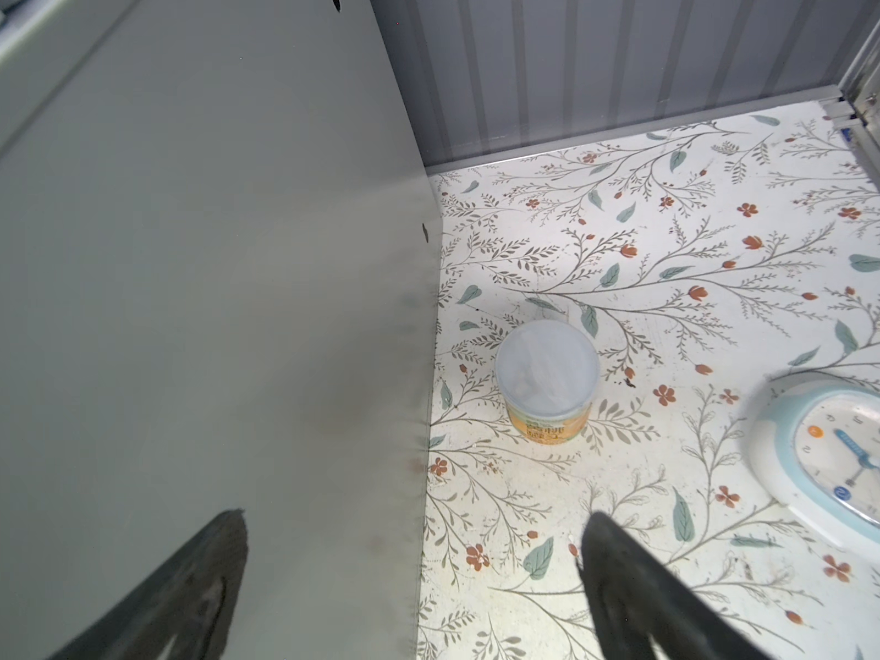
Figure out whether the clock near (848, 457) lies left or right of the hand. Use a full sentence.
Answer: The clock near (848, 457) lies to the gripper's right.
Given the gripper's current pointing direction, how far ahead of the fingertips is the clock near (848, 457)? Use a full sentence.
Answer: Ignoring sideways offset, the clock near (848, 457) is ahead of the fingertips along the approach axis by 0.118m.
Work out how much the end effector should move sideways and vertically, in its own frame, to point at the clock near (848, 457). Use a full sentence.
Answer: The alignment correction needed for the clock near (848, 457) in the gripper's frame is 0.293m right and 0.099m down.
